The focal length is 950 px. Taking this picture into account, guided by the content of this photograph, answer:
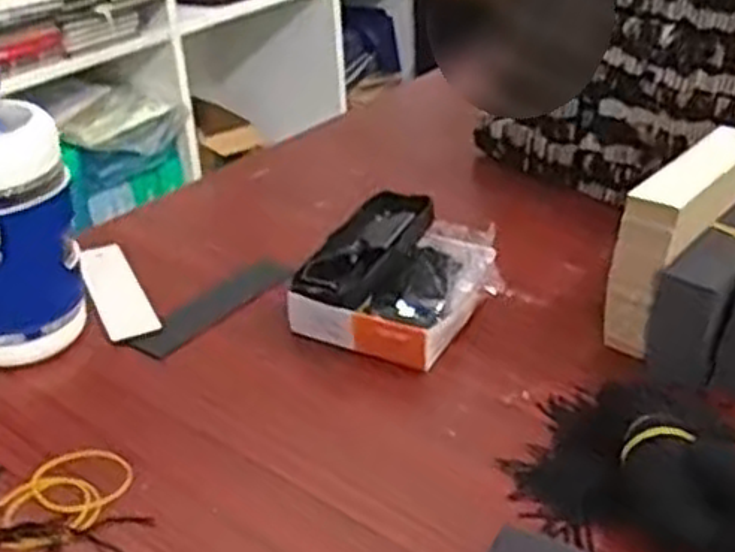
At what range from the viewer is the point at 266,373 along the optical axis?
0.579 metres

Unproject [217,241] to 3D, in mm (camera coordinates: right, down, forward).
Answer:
(-118, -27, 753)

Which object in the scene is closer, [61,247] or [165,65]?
[61,247]

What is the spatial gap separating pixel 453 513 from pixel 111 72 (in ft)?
4.607

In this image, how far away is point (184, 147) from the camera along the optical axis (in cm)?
184.6

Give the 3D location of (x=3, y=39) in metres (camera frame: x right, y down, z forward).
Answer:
(-0.565, -0.367, 1.507)

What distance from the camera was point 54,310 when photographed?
58.7 cm

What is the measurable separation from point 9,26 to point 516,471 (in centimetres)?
127.1

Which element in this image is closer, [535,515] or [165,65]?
[535,515]

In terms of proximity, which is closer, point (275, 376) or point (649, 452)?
point (649, 452)

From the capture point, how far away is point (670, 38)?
66.3 cm

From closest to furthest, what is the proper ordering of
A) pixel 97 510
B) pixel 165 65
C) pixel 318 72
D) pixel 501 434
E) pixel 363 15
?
pixel 97 510 < pixel 501 434 < pixel 165 65 < pixel 318 72 < pixel 363 15

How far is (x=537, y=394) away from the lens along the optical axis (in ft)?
1.821

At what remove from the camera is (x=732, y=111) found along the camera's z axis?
2.202 feet

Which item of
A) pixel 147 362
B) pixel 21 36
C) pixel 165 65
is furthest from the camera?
pixel 165 65

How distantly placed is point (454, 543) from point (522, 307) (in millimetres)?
210

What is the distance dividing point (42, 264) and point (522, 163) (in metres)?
0.416

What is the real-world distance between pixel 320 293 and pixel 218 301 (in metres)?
0.093

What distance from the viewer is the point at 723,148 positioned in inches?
23.09

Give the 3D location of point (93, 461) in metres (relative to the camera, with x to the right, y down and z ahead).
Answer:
(-0.145, 0.098, 0.509)

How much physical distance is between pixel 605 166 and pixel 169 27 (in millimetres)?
1183

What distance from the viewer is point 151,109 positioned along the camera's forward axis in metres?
1.777

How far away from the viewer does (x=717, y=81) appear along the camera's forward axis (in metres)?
0.663
